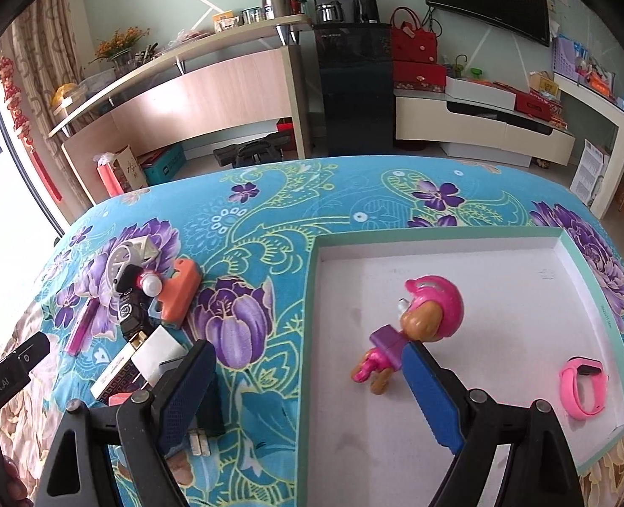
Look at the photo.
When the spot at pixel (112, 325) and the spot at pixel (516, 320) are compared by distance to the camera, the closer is the spot at pixel (516, 320).
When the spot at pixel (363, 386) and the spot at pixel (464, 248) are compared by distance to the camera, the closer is the spot at pixel (363, 386).
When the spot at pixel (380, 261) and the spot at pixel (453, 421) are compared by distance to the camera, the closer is the spot at pixel (453, 421).
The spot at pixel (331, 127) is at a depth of 1112 mm.
